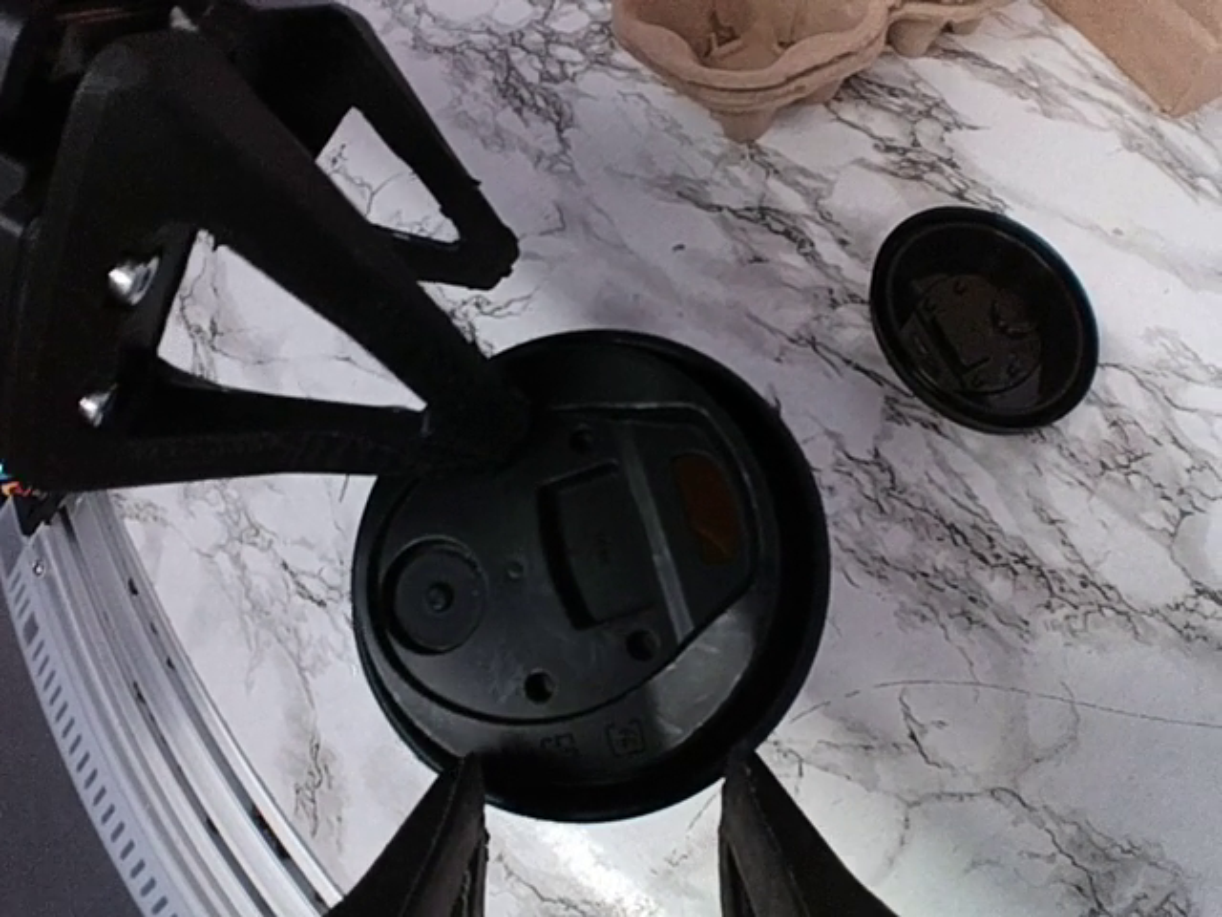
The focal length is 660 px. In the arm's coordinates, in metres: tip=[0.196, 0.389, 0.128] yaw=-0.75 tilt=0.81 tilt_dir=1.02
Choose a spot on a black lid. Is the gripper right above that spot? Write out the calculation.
Black lid: pixel (986, 329)
Going straight down, the gripper lands at: (608, 781)
Gap right in the picture ≈ 0.126 m
Gap up in the picture ≈ 0.130 m
Picture right, in the arm's axes = (cos(yaw), sin(yaw)) = (cos(-0.75), sin(-0.75)) = (0.732, -0.682)
Picture up, in the arm's axes = (-sin(yaw), cos(yaw)) = (0.682, 0.732)
Move = gap right × picture right + gap up × picture up = 0.126 × (0.732, -0.682) + 0.130 × (0.682, 0.732) = (0.181, 0.009) m
Target = tip + move = (0.196, 0.389) + (0.181, 0.009) = (0.377, 0.398) m
Distance to move = √(0.181² + 0.009²) = 0.181 m
Lined up (within 0.02 m)? 0.181 ≥ 0.02, so no
